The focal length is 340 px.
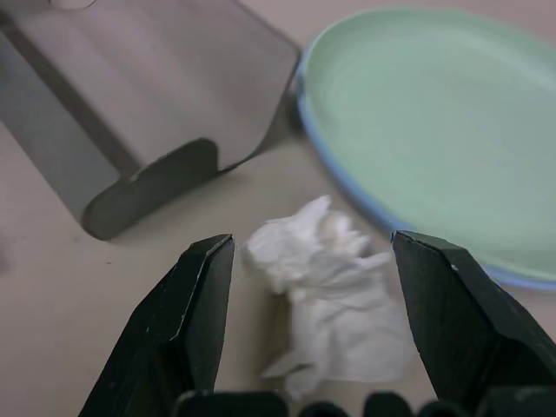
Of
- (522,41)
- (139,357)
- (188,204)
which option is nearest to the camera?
(139,357)

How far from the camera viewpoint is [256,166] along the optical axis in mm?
139

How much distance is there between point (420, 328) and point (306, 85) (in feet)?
0.358

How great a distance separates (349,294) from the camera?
0.101 meters

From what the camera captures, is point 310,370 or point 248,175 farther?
point 248,175

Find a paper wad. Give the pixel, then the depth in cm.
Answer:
(335, 295), 10.1 cm

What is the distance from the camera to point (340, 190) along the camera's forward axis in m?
0.139

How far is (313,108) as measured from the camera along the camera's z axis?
149 mm

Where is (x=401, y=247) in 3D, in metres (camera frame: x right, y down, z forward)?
(0.035, 0.010, 0.097)

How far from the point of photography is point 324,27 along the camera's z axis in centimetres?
18.8

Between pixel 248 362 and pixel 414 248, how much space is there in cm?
5.6

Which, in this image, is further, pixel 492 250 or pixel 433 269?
pixel 492 250

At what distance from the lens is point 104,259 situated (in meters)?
0.113

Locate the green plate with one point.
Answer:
[434, 121]

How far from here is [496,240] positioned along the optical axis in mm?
134

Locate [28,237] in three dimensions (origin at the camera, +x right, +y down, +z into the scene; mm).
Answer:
(-83, 9, 115)

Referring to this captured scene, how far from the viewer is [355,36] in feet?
0.615

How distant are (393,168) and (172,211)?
0.092 m

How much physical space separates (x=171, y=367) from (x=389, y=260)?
72 mm
